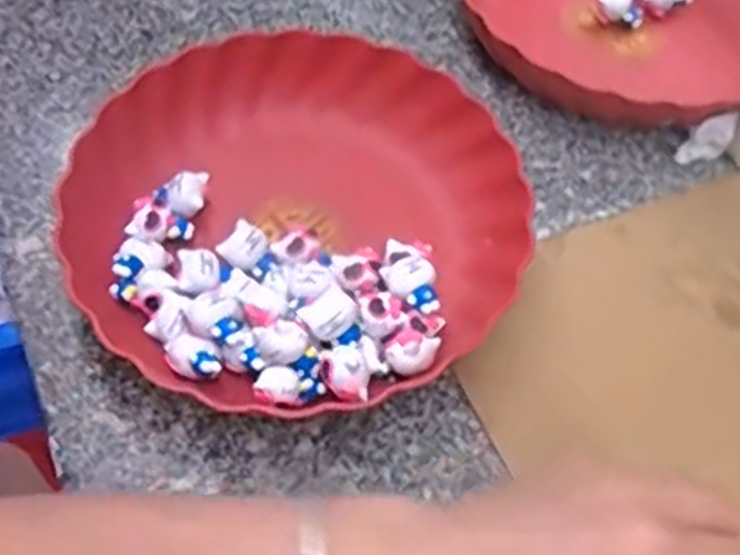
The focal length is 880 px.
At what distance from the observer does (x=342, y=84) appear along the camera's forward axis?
0.534 metres

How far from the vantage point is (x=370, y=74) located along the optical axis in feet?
1.742

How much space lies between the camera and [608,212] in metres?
0.540

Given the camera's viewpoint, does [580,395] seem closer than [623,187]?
Yes

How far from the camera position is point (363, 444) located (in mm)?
442

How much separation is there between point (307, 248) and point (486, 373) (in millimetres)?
117

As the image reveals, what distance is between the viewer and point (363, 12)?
0.618 meters

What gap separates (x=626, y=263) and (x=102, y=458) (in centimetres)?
30.7

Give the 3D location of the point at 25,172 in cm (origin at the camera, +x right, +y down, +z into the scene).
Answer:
(-20.7, -6.3, 51.6)

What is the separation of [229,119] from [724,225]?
304 mm

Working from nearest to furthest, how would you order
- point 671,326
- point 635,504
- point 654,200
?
point 635,504 < point 671,326 < point 654,200

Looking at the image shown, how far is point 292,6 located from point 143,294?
26.5 centimetres

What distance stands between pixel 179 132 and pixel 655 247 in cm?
28.7

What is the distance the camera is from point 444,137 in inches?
20.06

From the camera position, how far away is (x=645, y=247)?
51.9cm

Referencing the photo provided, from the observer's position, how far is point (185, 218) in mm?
489

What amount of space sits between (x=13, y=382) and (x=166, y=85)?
10.16 inches

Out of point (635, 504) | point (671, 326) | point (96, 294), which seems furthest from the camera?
point (671, 326)

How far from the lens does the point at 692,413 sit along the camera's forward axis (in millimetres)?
469

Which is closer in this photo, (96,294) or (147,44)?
(96,294)

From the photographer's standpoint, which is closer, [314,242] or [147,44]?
[314,242]

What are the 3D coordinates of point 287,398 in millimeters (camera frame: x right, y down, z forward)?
(-40, 58, 419)

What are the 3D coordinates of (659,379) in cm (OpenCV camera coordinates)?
(15.5, 5.5, 47.8)
